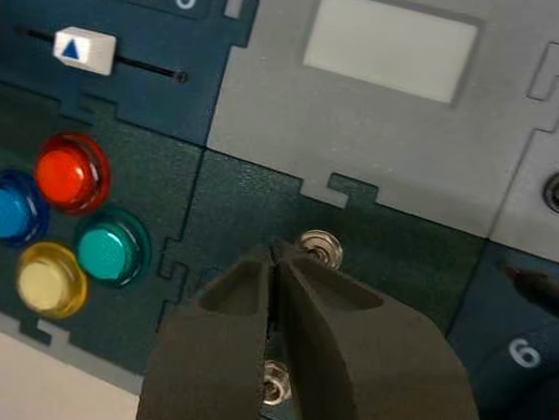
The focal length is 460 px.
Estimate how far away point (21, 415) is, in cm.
31.8
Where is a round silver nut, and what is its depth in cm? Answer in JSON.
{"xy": [319, 242], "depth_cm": 15.9}
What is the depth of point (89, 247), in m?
0.174
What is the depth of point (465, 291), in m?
0.151
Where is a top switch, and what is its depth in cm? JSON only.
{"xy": [85, 48], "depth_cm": 15.6}
